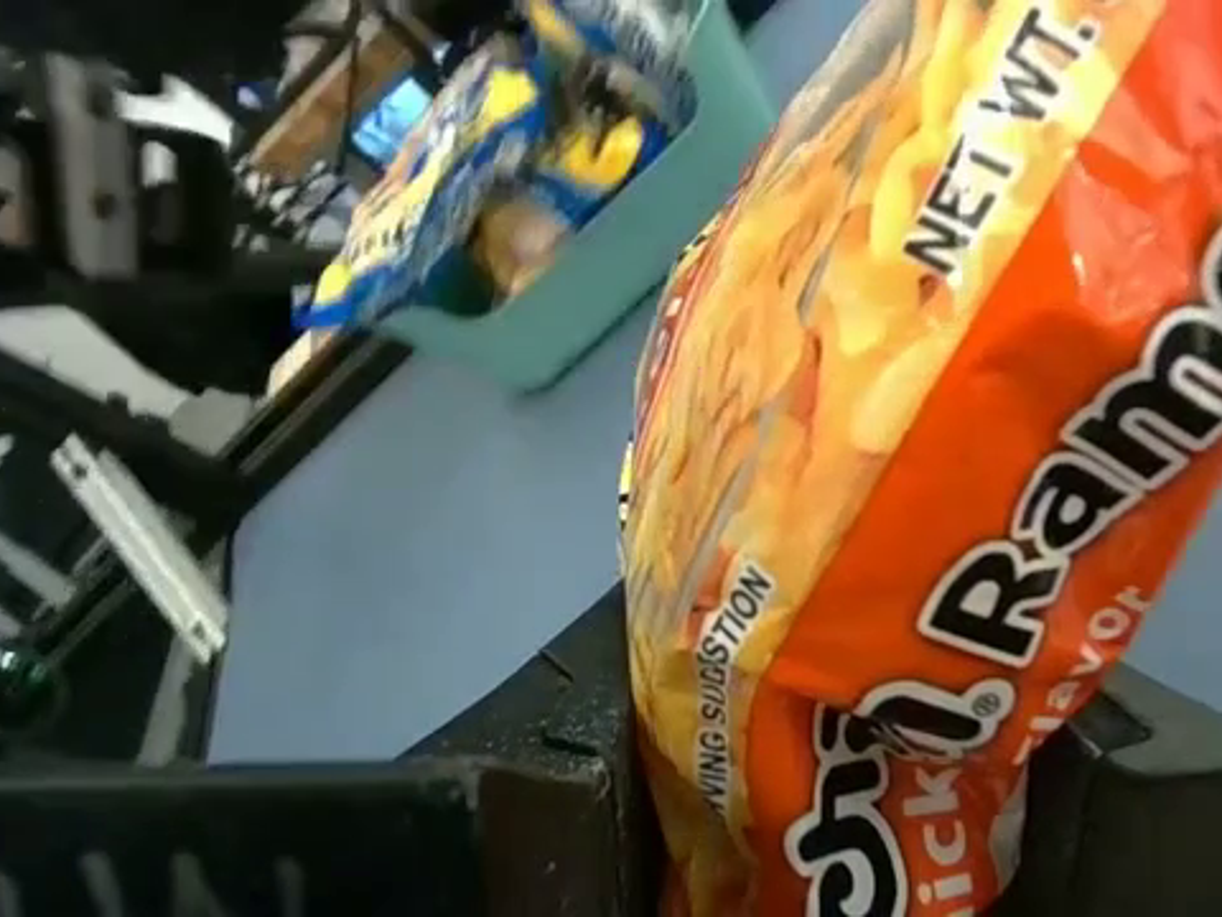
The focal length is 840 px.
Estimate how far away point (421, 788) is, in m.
0.036
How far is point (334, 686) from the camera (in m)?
0.375
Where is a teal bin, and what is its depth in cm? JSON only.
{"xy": [530, 340], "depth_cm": 36.6}
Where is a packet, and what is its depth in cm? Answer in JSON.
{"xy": [1080, 199], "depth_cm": 5.0}
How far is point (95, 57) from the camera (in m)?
0.152
